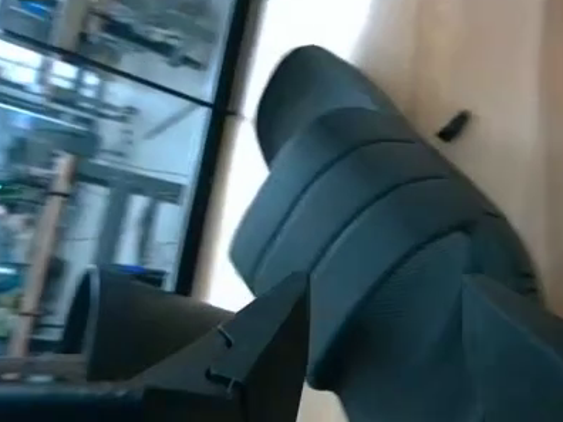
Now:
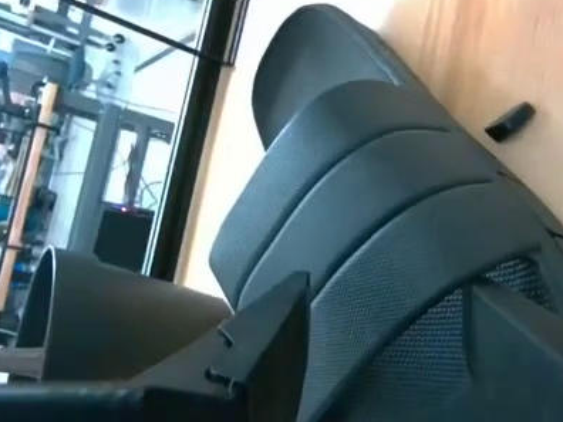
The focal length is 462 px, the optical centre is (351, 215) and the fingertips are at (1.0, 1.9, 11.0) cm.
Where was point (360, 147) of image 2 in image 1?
[343, 157]
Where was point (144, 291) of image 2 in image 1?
[169, 304]
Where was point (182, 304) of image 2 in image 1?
[199, 314]
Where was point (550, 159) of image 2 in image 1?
[481, 151]
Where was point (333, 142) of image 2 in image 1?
[322, 155]
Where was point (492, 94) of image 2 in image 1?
[442, 107]
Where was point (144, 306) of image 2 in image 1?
[169, 315]
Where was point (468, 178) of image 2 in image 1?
[423, 175]
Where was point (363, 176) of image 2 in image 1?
[345, 178]
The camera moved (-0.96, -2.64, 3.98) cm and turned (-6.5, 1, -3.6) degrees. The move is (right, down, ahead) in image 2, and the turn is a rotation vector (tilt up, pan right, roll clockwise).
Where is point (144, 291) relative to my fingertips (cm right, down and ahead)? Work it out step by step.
Match in image 1: (169, 304)
Lens distortion: small
Corrected for the turn = (169, 304) rotated by (6.5, -1, 3.6) degrees = (159, 239)
Disparity in y = 239 - 291 = -52 px
Pixels from centre = 239 - 215 = 24 px
Depth = (focal length × move down - pixels from centre × move ahead) / disparity = (462 × (-2.64) - 24 × 3.98) / (-52) = (-1219.68 - 95.52) / (-52) = -1315.2 / (-52) = 25.3 cm
Right of the camera = (x - centre x) × depth / focal length = (144 - 351) × 25.3 / 462 = -11.3 cm
Down from the camera = (y - centre y) × depth / focal length = (291 - 215) × 25.3 / 462 = 4.2 cm
Offset = (right, down, depth) - fingertips = (-11.3, 4.2, 25.3) - (1.0, 1.9, 11.0) = (-12.3, 2.3, 14.3) cm
Is that point where the fingertips would close? no
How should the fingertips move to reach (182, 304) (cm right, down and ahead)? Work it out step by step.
Match in image 1: (199, 314)
Lens distortion: small
Corrected for the turn = (199, 314) rotated by (6.5, -1, 3.6) degrees = (188, 251)
Disparity in y = 251 - 304 = -53 px
Pixels from centre = 251 - 215 = 36 px
Depth = (focal length × move down - pixels from centre × move ahead) / disparity = (462 × (-2.64) - 36 × 3.98) / (-53) = (-1219.68 - 143.28) / (-53) = -1362.96 / (-53) = 25.7 cm
Right of the camera = (x - centre x) × depth / focal length = (182 - 351) × 25.7 / 462 = -9.4 cm
Down from the camera = (y - centre y) × depth / focal length = (304 - 215) × 25.7 / 462 = 5.0 cm
Offset = (right, down, depth) - fingertips = (-9.4, 5.0, 25.7) - (1.0, 1.9, 11.0) = (-10.4, 3.1, 14.7) cm
Is that point where the fingertips would close? no
